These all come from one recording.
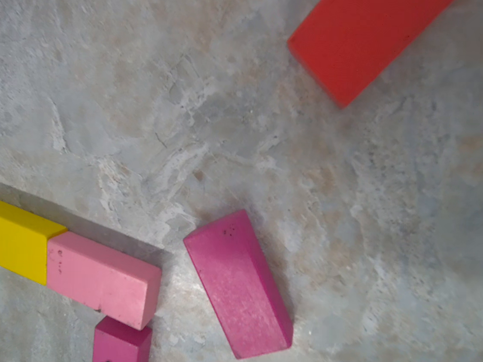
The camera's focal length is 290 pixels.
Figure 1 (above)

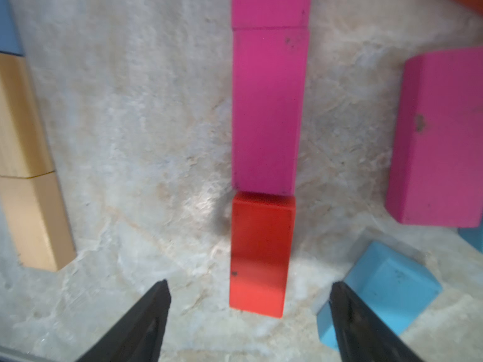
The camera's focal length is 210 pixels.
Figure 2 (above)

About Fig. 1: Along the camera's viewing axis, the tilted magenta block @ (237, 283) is 0.128 meters out.
